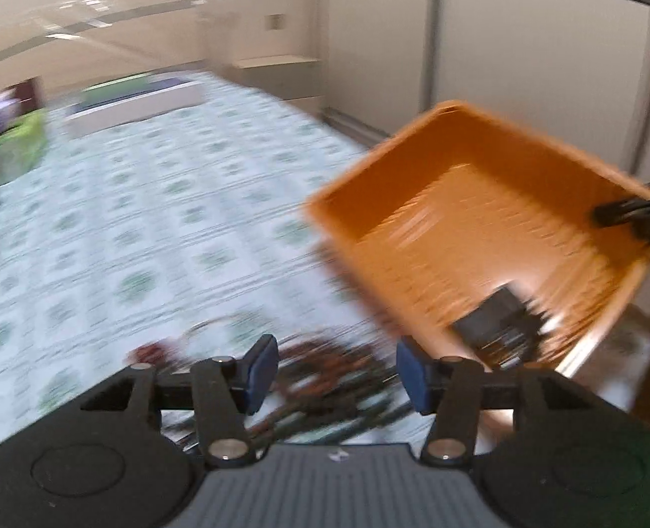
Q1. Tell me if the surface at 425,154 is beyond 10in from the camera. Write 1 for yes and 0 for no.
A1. 1

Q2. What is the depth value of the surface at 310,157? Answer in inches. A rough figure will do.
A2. 22

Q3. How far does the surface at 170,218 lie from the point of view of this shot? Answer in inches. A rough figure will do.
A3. 17

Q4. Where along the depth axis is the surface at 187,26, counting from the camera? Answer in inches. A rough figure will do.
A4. 57

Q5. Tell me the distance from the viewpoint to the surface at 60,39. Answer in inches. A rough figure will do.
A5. 45

